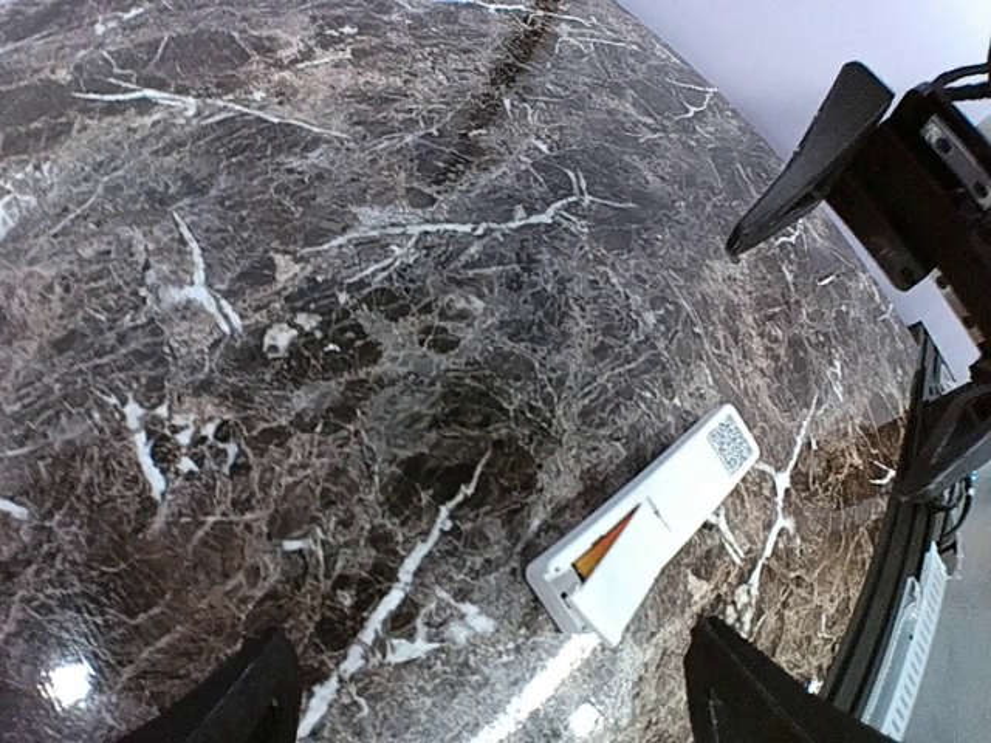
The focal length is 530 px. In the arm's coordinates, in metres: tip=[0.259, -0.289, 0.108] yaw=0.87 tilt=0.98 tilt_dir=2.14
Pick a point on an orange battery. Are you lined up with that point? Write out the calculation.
Orange battery: pixel (604, 544)
Where the gripper would land if lowered vertically: (383, 645)
Gap right in the image ~ 0.081 m
Gap up in the image ~ 0.039 m
Image right, in the arm's axes = (cos(yaw), sin(yaw)) = (cos(0.87), sin(0.87)) = (0.645, 0.764)
Image up, in the arm's axes = (-sin(yaw), cos(yaw)) = (-0.764, 0.645)
Move = gap right * image right + gap up * image up = 0.081 * (0.645, 0.764) + 0.039 * (-0.764, 0.645) = (0.022, 0.087) m
New position = tip + move = (0.259, -0.289) + (0.022, 0.087) = (0.281, -0.202) m
Length of the move = sqrt(0.022**2 + 0.087**2) = 0.090 m
Lined up (within 0.02 m)? 0.090 >= 0.02, so no
